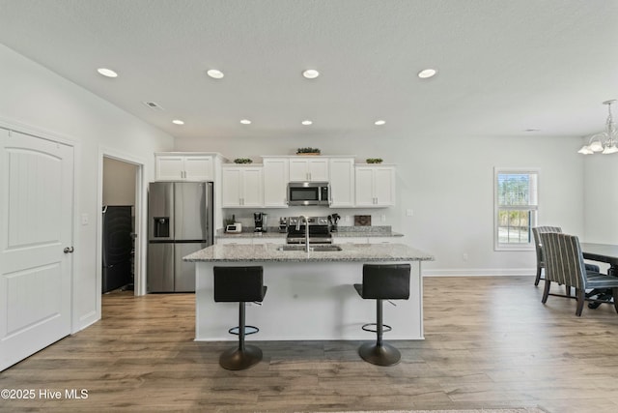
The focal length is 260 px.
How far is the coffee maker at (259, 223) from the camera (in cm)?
487.5
